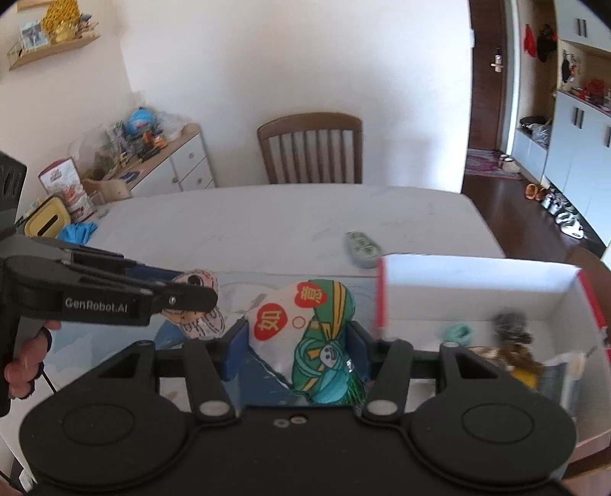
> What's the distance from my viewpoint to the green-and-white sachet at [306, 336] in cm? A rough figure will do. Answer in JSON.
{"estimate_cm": 13}
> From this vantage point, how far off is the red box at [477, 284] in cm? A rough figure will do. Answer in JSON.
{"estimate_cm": 29}
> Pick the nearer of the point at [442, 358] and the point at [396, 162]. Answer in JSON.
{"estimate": "point at [442, 358]"}
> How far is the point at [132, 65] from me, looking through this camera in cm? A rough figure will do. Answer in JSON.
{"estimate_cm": 101}
